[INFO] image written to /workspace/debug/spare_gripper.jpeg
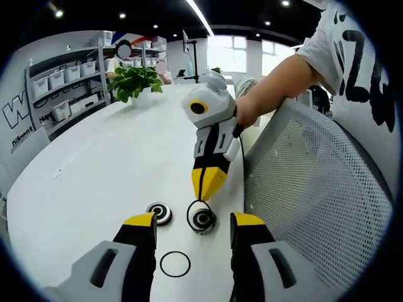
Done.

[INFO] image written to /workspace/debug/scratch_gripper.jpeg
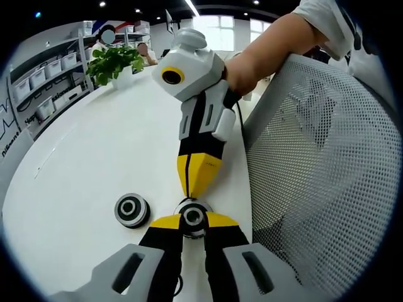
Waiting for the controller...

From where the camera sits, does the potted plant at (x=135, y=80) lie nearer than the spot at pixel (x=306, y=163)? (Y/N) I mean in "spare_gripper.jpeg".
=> N
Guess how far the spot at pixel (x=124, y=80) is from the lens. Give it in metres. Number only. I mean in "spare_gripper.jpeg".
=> 0.605
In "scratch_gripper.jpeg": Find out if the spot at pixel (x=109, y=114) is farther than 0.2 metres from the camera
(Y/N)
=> Y
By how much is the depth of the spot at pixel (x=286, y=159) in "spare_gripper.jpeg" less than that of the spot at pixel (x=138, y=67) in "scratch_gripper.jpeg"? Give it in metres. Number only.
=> 0.364
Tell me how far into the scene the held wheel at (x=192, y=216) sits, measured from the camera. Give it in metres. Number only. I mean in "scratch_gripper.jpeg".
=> 0.129
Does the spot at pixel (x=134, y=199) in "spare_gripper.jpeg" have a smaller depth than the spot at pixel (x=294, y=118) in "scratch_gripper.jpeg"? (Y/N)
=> N
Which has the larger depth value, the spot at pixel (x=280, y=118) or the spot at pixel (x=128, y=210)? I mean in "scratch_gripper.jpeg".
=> spot at pixel (x=280, y=118)
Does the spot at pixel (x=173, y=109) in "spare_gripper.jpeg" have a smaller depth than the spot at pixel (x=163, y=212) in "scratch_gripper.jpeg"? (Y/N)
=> N
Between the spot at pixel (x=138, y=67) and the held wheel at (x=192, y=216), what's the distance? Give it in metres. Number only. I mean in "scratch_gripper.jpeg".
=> 0.781
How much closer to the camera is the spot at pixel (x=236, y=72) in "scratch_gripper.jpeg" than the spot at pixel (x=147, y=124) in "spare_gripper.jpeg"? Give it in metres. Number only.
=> 0.368
